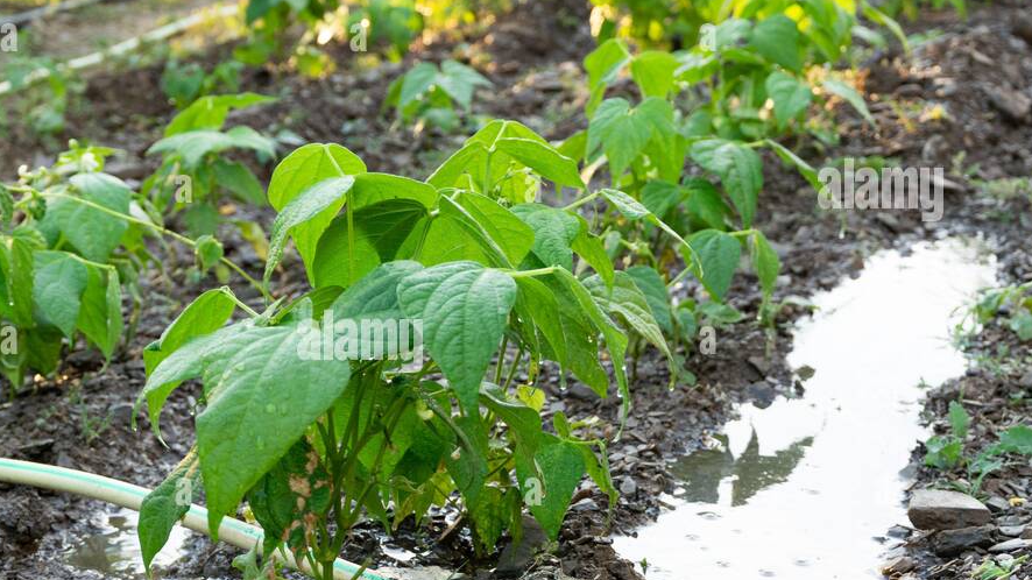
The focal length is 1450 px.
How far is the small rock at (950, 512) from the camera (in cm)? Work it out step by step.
Edge pixels: (907, 508), (991, 512)
Actual size: about 16.9 cm
Size in pixels = sqrt((991 - 907)^2 + (512 - 508)^2) = 84 px
Distance from the camera = focal length * actual size / size in pixels = 1450 * 16.9 / 84 = 291.7 cm
